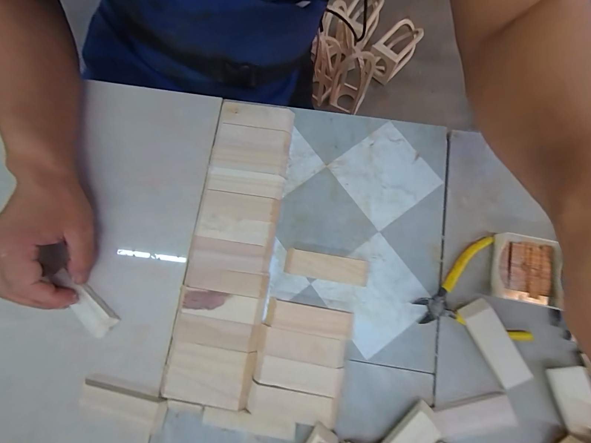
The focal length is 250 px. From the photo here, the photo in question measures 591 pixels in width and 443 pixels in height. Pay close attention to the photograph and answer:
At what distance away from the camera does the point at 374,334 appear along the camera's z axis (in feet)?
0.938

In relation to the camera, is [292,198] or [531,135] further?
[292,198]

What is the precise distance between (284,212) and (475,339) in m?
0.256

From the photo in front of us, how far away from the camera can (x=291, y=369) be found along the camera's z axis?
27.0 cm

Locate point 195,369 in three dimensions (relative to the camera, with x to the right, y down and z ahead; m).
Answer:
(-0.111, 0.164, 0.276)

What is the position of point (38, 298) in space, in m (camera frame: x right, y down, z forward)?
(-0.261, 0.078, 0.252)

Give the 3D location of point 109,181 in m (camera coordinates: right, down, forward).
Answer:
(-0.228, -0.049, 0.304)

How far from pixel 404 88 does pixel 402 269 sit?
1097 mm

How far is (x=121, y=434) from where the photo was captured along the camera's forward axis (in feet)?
0.914

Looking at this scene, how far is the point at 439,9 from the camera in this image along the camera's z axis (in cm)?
113.5

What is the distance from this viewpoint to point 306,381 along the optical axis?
0.268 meters

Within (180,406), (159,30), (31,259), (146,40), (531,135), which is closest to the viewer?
(531,135)

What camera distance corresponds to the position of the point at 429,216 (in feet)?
1.009

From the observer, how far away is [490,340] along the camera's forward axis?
26.5 centimetres

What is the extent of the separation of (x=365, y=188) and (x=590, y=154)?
0.603 ft

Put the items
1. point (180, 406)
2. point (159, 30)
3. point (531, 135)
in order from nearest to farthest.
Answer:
point (531, 135) → point (180, 406) → point (159, 30)

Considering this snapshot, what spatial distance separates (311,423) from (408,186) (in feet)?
0.957

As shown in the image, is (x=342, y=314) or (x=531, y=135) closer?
(x=531, y=135)

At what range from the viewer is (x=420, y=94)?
3.701ft

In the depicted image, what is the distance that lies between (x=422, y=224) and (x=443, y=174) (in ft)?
0.232

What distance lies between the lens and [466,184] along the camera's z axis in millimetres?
308

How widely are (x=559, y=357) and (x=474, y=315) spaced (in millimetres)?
106

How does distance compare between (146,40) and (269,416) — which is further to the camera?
(146,40)
